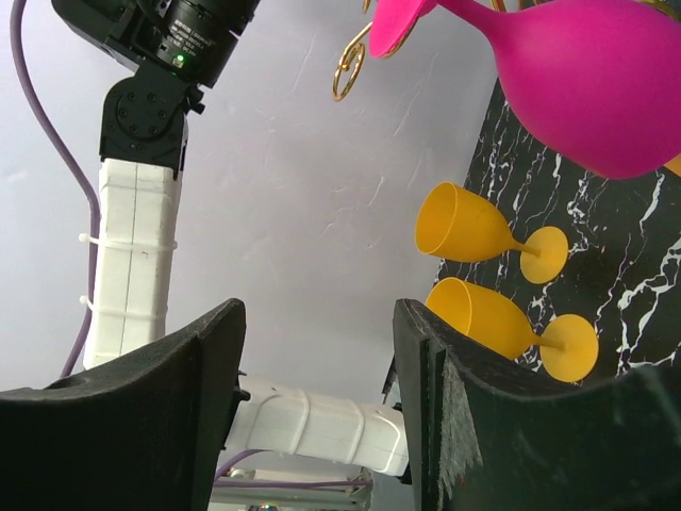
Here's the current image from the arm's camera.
Not the pixel distance, the real one: how far is point [244, 392] from point [614, 294]? Round it. around 38 centimetres
Next: point [244, 392] or point [366, 263], which is closer to the camera? point [244, 392]
I need to know if point [19, 216] is closer than 100 centimetres to the camera. Write 1 for yes and 0 for no. 1
